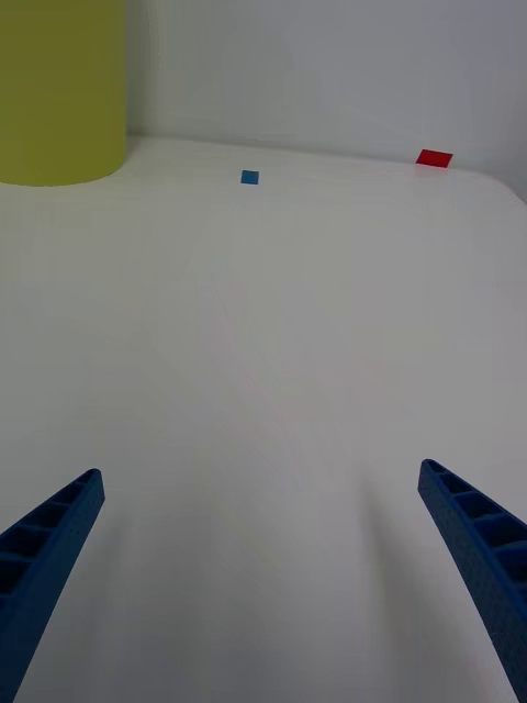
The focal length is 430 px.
Operator: Looking at this photo, what's the depth of the light green bin at (60, 95)? Use a full sentence.
Robot: The depth of the light green bin at (60, 95) is 377 mm.
Operator: Quick one: depth of the spot at (103, 557)? Use a full sentence.
Robot: The camera is separated from the spot at (103, 557) by 173 mm.
Operator: The spot at (175, 252) and the spot at (433, 654): which is further from the camera? Use a full sentence.
Robot: Checking the spot at (175, 252) against the spot at (433, 654), the farther from the camera turns out to be the spot at (175, 252).
